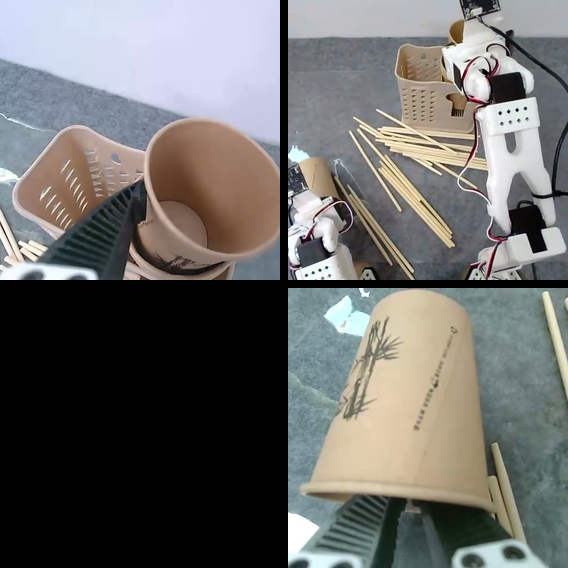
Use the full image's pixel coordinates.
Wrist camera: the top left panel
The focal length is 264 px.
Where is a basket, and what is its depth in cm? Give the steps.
Pixel: (42, 192)
Opposite edges: (18, 213), (116, 142)
Span in the image = sqrt((116 - 18)^2 + (213 - 142)^2) = 121 px
Real span: about 8.3 cm
Depth = focal length * real span / span in the image = 264 * 8.3 / 121 = 18.1 cm
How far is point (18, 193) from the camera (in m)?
0.17
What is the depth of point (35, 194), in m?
0.19
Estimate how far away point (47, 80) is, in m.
0.44
